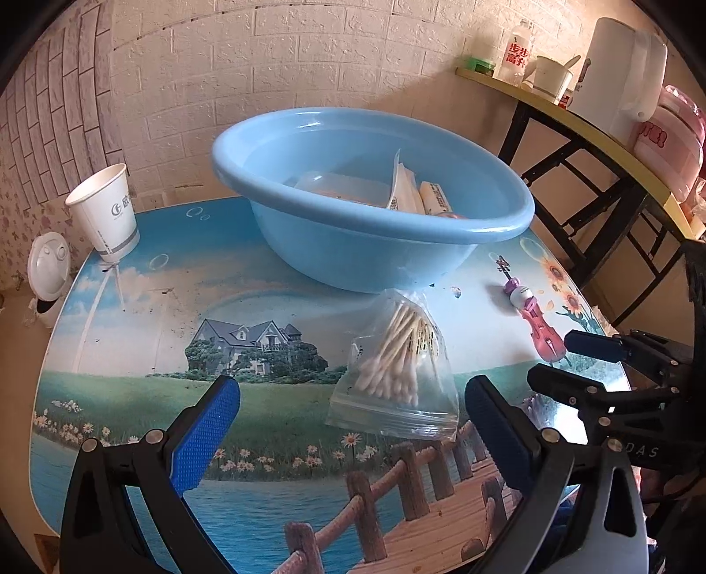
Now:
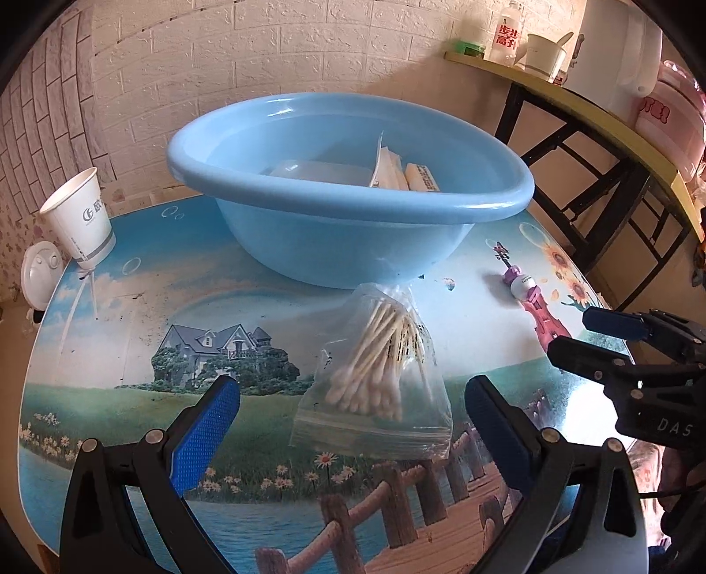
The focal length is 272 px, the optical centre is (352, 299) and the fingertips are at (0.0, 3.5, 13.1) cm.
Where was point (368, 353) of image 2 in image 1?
[392, 347]
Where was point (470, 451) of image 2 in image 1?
[473, 437]
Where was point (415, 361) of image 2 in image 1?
[428, 357]
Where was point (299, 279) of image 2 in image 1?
[327, 283]
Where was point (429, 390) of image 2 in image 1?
[439, 381]
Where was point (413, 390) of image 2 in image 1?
[427, 380]
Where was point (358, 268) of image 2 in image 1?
[379, 275]
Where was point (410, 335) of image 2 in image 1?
[427, 333]
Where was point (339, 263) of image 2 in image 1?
[366, 270]
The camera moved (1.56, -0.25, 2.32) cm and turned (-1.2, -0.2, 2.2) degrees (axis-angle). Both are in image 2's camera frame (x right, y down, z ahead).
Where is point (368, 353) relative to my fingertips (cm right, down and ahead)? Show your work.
Same point in image 1: (392, 347)
Lens distortion: small
Without the rotation = (392, 347) rotated by (1.2, 0.2, -2.2) degrees = (395, 340)
Parallax in x = 395 - 368 = 27 px
Pixels from centre = 395 - 352 = 43 px
Depth = (focal length · move right - pixels from centre · move ahead) / parallax = (272 · 1.56 - 43 · 2.32) / 27 = (424.32 - 99.76) / 27 = 324.56 / 27 = 12.0 cm
Right of the camera = (x - centre x) · depth / focal length = (368 - 352) · 12.0 / 272 = 0.7 cm
Down from the camera = (y - centre y) · depth / focal length = (353 - 299) · 12.0 / 272 = 2.4 cm
Offset = (right, down, depth) - fingertips = (0.7, 2.4, 12.0) - (0.0, 3.5, 13.1) = (0.7, -1.1, -1.1) cm
Between the fingers? maybe
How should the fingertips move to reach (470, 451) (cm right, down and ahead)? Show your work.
Same point in image 1: (473, 437)
Lens distortion: too large to triangulate
Depth ≈ 12.1 cm
Right of the camera ≈ 6.4 cm
Down from the camera ≈ 8.3 cm
Offset = (right, down, depth) - fingertips = (6.4, 8.3, 12.1) - (0.0, 3.5, 13.1) = (6.4, 4.8, -1.0) cm
Between the fingers? no
